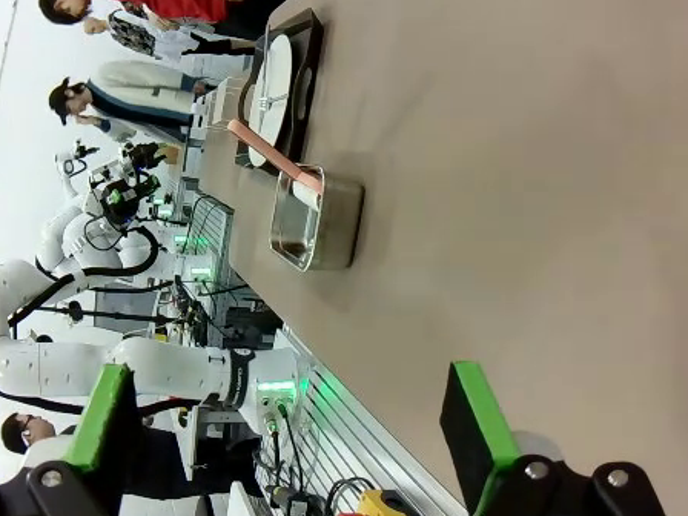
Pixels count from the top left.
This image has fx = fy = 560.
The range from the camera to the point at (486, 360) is 43.1 centimeters.
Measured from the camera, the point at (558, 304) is 36.8 centimeters away.
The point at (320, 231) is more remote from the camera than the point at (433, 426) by 14.9 centimeters.
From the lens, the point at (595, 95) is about 34.9 centimeters away.
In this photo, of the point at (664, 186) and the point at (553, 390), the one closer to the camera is the point at (664, 186).
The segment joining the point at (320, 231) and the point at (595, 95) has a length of 35.2 centimeters.
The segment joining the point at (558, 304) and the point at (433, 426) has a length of 17.3 centimeters.
